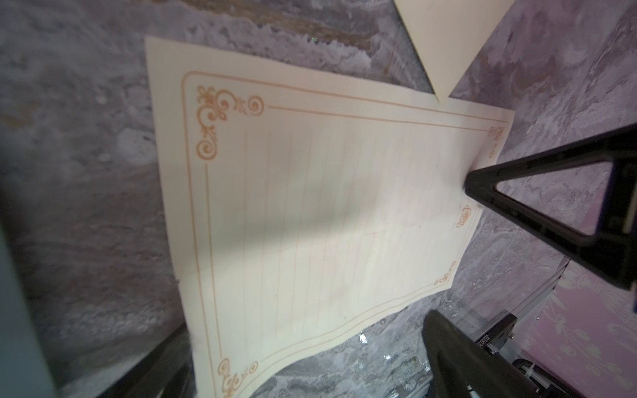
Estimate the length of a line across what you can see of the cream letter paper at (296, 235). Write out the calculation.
True size ~ 15.1 cm
Opposite edges: (268, 377), (330, 73)
Size in pixels = sqrt((330 - 268)**2 + (377 - 73)**2) = 310 px
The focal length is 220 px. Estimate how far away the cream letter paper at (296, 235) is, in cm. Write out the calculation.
Depth = focal length * true size / size in pixels = 220 * 15.1 / 310 = 10.7 cm
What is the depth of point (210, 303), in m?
0.09
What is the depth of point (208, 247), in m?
0.09
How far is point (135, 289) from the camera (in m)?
0.08
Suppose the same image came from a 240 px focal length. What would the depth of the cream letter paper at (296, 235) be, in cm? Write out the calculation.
Depth = focal length * true size / size in pixels = 240 * 15.1 / 310 = 11.7 cm
